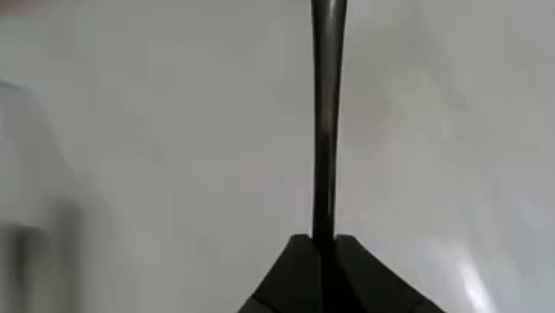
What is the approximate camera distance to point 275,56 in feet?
1.06

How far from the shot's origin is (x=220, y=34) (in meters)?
0.34

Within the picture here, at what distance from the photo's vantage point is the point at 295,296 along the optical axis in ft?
0.24

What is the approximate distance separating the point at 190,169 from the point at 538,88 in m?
0.21

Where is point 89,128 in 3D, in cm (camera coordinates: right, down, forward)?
(-12.1, -1.8, 32.1)

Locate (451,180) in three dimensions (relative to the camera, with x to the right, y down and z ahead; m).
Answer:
(0.097, 0.013, 0.277)

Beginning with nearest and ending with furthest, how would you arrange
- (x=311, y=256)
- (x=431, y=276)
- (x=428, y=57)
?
(x=311, y=256) < (x=431, y=276) < (x=428, y=57)

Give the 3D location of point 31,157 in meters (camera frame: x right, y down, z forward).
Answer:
(-0.159, 0.001, 0.319)

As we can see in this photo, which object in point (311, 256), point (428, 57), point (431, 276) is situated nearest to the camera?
point (311, 256)

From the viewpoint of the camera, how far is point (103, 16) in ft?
1.16

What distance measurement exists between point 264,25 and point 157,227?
14.9cm

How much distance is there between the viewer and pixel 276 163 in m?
0.29

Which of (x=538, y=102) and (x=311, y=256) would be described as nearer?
(x=311, y=256)

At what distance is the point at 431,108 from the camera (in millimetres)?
295

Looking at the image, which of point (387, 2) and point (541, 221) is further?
point (387, 2)

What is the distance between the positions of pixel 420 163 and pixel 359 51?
0.08 metres

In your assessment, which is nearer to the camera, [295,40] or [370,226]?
[370,226]

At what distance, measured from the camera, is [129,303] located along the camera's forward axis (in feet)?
0.90

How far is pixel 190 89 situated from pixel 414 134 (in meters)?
0.14

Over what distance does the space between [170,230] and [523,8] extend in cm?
25.5

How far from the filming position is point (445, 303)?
0.25 meters

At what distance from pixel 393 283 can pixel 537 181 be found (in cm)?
22.6

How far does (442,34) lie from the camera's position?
31.2 cm
